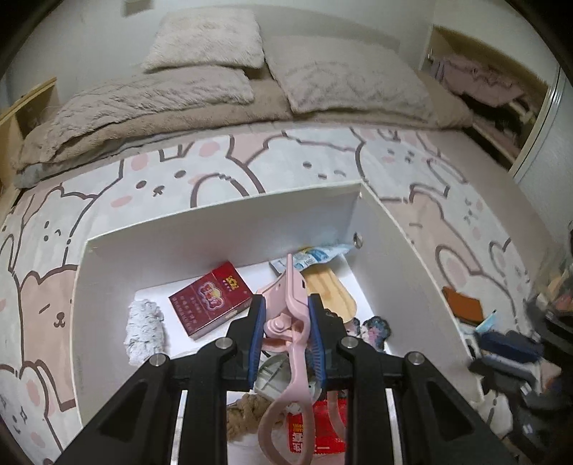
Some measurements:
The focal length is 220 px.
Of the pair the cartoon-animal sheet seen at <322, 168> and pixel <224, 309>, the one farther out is the cartoon-animal sheet seen at <322, 168>.
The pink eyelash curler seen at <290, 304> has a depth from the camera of 105 millimeters.
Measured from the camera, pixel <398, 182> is 432 millimeters away.
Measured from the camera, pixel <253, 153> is 434 millimeters away.
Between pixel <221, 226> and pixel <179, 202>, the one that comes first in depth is pixel <221, 226>.
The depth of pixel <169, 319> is 229 millimeters.
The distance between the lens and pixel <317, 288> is 239 millimeters.
